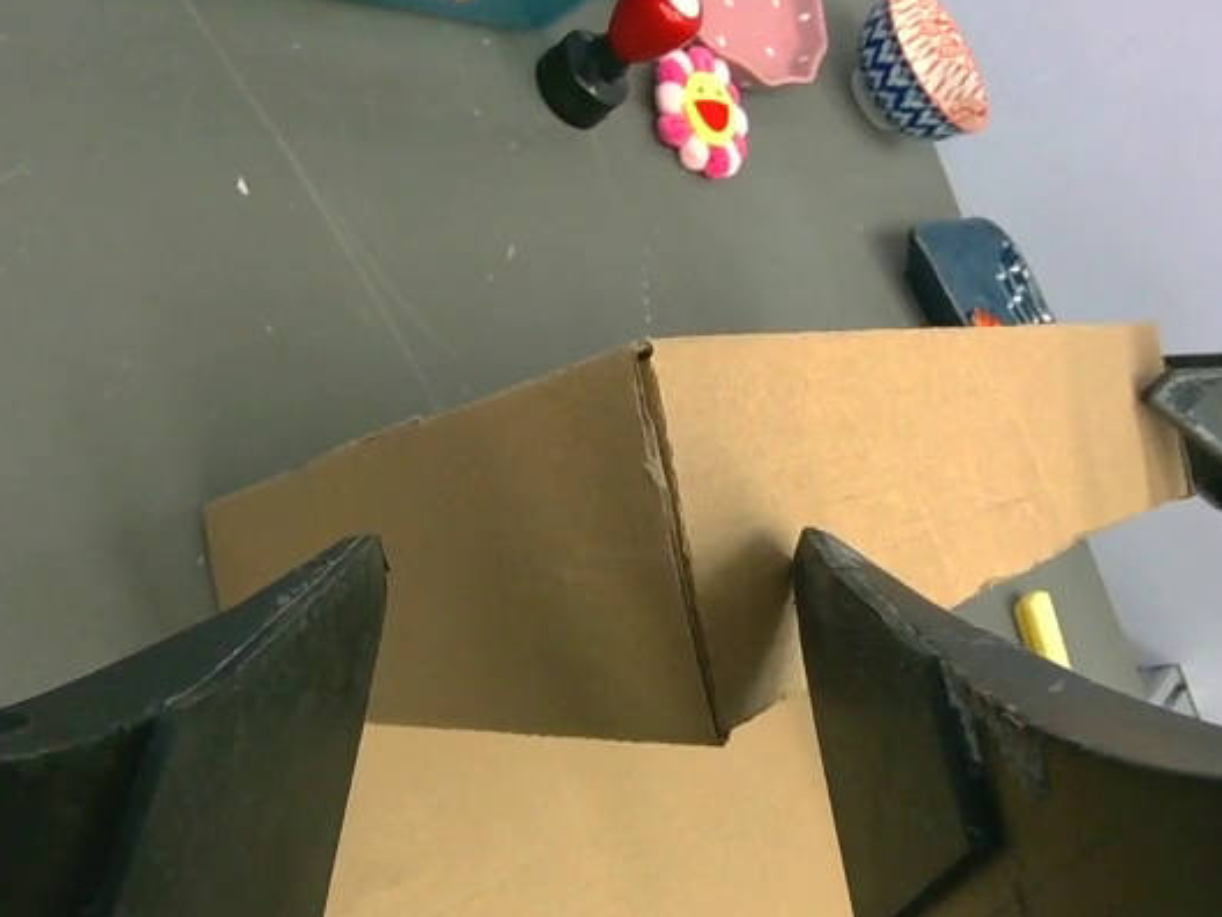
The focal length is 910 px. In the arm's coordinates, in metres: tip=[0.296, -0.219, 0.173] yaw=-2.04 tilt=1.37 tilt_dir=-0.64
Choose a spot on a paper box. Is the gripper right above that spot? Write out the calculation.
Paper box: pixel (591, 529)
Where the gripper would land: (584, 555)
Gap right in the picture ≈ -0.004 m
Gap up in the picture ≈ 0.003 m
Picture right, in the arm's axes = (cos(yaw), sin(yaw)) = (cos(-2.04), sin(-2.04)) = (-0.452, -0.892)
Picture up, in the arm's axes = (-sin(yaw), cos(yaw)) = (0.892, -0.452)
Move = gap right × picture right + gap up × picture up = -0.004 × (-0.452, -0.892) + 0.003 × (0.892, -0.452) = (0.004, 0.002) m
Goal = tip + move = (0.296, -0.219) + (0.004, 0.002) = (0.300, -0.217) m
Length of the move = √(0.004² + 0.002²) = 0.004 m
Lined up (within 0.02 m)? 0.004 < 0.02, so yes
